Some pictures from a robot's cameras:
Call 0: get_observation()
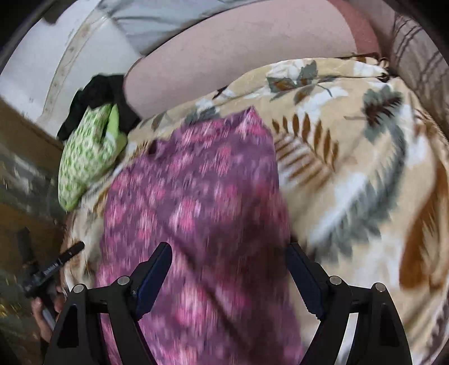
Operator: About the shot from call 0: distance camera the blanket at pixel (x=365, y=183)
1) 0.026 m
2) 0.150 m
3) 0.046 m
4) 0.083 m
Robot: 2) 0.150 m
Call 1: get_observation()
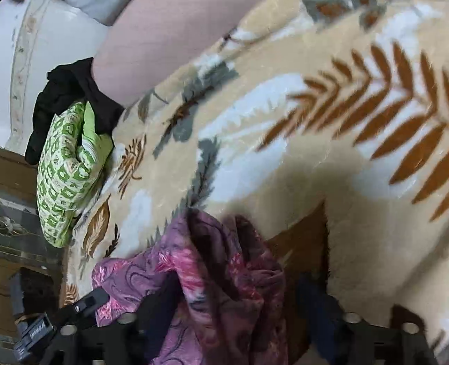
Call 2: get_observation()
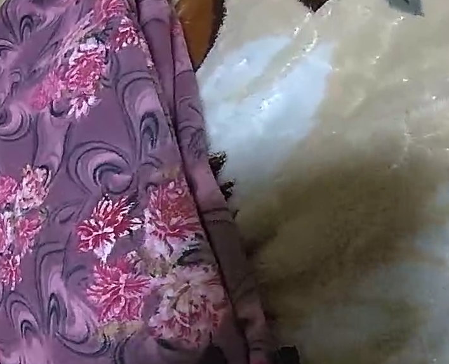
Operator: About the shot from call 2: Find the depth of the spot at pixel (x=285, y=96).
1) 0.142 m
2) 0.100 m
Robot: 1) 0.142 m
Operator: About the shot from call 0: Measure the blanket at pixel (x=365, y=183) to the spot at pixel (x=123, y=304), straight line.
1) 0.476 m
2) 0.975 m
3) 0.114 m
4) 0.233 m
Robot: 4) 0.233 m
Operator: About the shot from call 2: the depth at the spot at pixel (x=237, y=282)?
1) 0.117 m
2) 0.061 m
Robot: 1) 0.117 m
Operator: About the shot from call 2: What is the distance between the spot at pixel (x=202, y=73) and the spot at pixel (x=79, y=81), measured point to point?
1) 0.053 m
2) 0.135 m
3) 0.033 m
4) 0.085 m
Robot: 1) 0.053 m
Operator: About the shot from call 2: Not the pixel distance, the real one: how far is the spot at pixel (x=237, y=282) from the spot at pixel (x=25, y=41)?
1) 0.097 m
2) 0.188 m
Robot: 2) 0.188 m
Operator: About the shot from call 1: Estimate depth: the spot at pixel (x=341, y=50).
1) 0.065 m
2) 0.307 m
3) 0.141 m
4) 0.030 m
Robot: 3) 0.141 m
